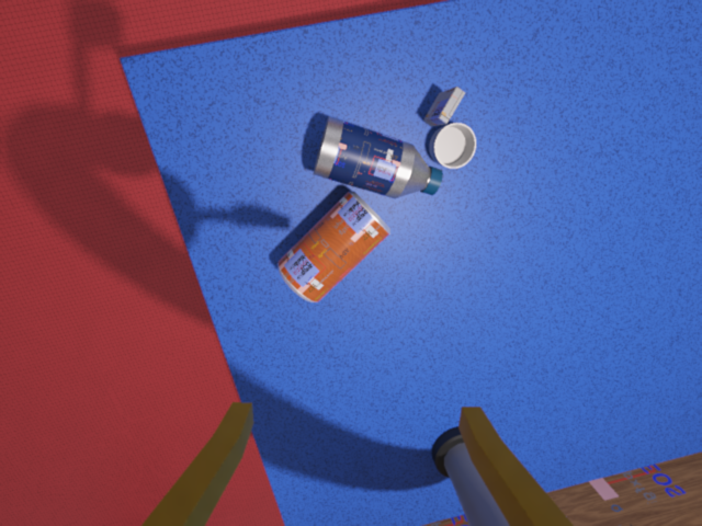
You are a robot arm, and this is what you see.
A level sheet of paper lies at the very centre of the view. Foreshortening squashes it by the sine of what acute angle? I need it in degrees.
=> 70 deg.
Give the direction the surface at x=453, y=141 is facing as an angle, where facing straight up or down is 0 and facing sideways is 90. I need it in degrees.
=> 0 deg.
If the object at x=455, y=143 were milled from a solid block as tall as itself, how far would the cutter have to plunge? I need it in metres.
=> 0.021 m.
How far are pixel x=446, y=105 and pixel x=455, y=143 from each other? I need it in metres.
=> 0.067 m.
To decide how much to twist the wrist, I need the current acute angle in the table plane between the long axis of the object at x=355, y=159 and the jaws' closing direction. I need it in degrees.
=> 15 deg.
